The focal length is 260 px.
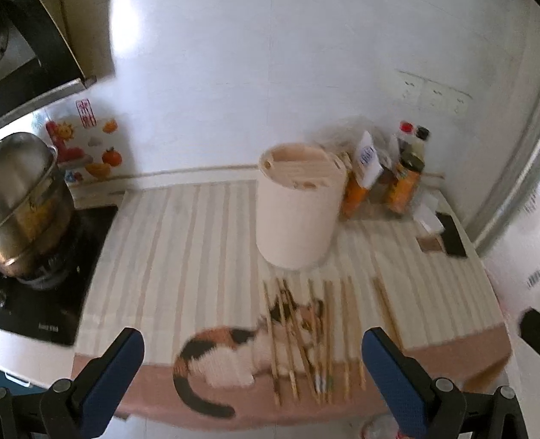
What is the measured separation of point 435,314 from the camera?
438mm

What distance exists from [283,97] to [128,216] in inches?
18.33

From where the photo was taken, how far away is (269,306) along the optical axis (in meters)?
0.45

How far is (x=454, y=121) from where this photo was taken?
0.56m

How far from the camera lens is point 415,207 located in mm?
586

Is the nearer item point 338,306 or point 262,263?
point 338,306

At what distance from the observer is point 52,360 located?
320mm

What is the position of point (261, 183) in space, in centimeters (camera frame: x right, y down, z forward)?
(-1.3, -5.6, 40.9)

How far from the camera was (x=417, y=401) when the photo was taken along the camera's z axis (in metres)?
0.06

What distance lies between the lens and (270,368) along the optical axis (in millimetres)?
370

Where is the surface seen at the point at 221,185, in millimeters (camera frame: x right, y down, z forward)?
(-125, -91, 674)

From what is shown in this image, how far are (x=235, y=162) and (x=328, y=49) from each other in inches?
14.10

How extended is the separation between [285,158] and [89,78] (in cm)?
42.5

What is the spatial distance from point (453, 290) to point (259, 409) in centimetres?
48.2

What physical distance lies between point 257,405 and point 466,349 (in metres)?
0.43

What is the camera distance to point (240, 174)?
0.67 metres

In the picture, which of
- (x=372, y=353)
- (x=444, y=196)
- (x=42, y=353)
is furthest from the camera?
(x=444, y=196)

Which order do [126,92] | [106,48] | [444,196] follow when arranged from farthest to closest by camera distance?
1. [444,196]
2. [126,92]
3. [106,48]

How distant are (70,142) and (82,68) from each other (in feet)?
0.72

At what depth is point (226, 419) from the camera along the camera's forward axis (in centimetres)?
31.0

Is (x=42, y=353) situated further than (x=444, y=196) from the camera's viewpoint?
No

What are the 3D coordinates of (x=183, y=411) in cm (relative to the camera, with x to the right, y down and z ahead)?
(-13.2, 29.4, 30.9)

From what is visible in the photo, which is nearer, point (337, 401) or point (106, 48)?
point (337, 401)
